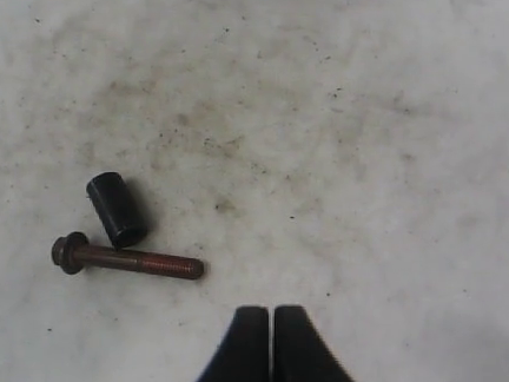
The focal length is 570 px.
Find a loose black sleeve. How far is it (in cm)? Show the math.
Pixel: (114, 208)
Edge pixels: (101, 173), (135, 243)
Apparent size = sqrt((135 - 101)^2 + (243 - 173)^2) = 78 px
Actual size ≈ 3.8 cm
Depth = focal length * actual size / apparent size = 570 * 3.8 / 78 = 27.8 cm
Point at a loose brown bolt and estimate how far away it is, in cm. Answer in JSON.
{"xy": [126, 261], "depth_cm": 26.6}
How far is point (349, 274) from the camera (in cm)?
23.8
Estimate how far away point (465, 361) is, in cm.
21.4
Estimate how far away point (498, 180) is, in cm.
22.6
